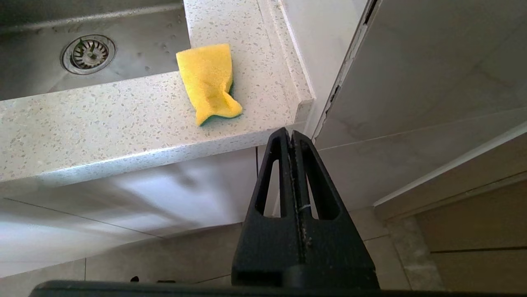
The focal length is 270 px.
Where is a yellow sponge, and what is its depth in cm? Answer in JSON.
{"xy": [210, 78], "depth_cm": 27.5}
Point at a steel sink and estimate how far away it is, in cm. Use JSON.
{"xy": [33, 70], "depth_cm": 58.6}
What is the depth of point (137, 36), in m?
0.63
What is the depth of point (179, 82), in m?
0.29
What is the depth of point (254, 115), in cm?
27.0
